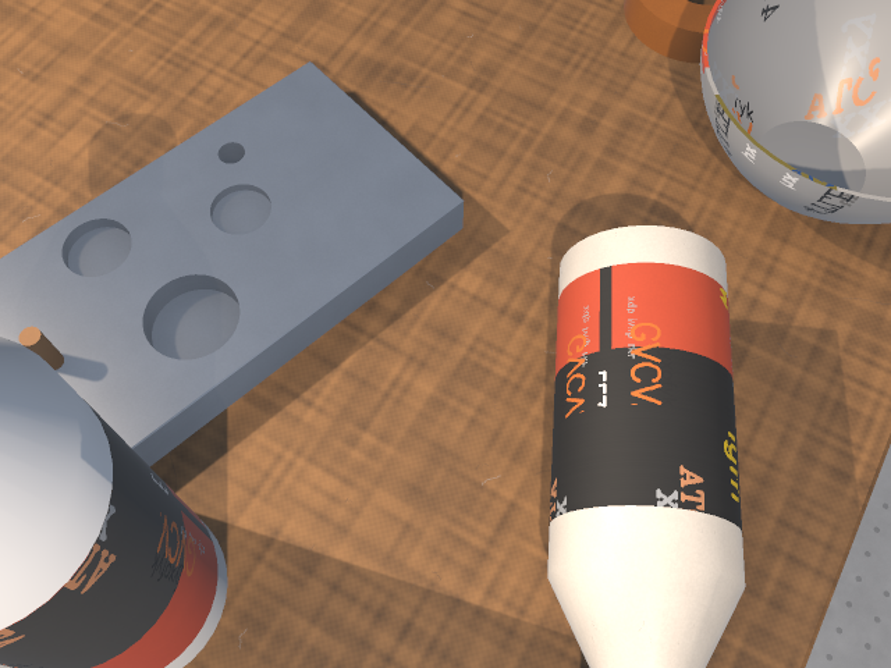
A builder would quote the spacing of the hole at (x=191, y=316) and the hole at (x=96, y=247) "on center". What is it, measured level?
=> approximately 5.1 cm
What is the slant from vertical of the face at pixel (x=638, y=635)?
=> approximately 58°
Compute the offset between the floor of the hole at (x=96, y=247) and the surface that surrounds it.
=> approximately 0.6 cm
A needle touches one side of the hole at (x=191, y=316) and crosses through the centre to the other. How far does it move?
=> approximately 3.6 cm
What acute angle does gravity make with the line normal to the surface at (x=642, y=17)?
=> approximately 90°
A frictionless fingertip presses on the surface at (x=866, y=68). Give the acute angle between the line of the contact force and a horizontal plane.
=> approximately 38°
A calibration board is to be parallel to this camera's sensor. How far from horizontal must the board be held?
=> approximately 27°
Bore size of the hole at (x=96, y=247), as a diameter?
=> approximately 2.7 cm
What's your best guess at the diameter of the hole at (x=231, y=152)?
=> approximately 1.1 cm
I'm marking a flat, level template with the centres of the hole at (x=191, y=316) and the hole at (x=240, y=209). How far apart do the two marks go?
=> approximately 5.1 cm
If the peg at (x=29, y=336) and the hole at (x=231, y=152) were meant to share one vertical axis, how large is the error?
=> approximately 11.0 cm
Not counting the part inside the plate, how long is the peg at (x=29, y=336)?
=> approximately 2.1 cm
